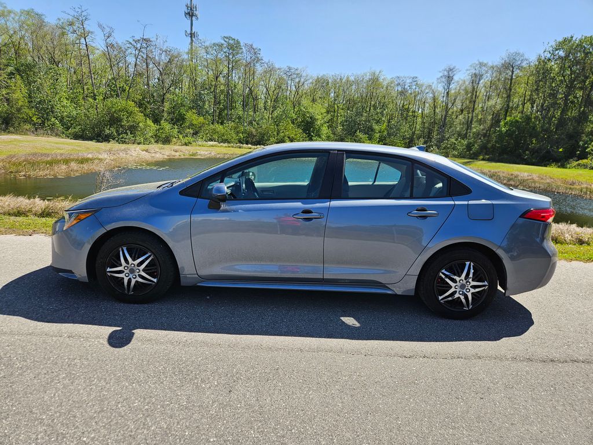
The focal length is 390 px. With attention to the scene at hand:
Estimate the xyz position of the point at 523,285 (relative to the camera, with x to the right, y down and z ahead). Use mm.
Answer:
(2236, 618, 3820)

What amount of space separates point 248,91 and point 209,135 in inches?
767

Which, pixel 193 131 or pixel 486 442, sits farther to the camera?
pixel 193 131

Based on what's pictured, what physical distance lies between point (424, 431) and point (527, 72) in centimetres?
7454

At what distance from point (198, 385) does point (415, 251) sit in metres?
2.29

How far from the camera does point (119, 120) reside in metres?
49.3

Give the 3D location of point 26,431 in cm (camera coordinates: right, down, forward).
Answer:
(-151, 117, 218)

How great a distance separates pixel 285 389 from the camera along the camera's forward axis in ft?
8.79

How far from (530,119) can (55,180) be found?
58204 millimetres

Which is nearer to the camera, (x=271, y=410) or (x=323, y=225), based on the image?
(x=271, y=410)

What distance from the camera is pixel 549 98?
175 feet

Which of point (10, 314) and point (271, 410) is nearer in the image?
point (271, 410)

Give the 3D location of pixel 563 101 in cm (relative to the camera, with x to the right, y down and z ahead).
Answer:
(3575, -1618, 5206)

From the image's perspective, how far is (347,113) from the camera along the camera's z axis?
261 ft

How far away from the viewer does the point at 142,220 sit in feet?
12.5

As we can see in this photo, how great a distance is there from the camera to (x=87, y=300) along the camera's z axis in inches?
156

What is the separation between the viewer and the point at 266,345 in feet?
10.7

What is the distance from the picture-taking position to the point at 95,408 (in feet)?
7.87

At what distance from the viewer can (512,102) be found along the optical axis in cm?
6688

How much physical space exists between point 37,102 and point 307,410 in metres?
57.1

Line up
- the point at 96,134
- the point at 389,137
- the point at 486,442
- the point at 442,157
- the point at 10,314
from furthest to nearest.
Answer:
the point at 389,137, the point at 96,134, the point at 442,157, the point at 10,314, the point at 486,442

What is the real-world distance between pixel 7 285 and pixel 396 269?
4.20 m

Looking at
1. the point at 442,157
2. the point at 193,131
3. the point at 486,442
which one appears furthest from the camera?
the point at 193,131
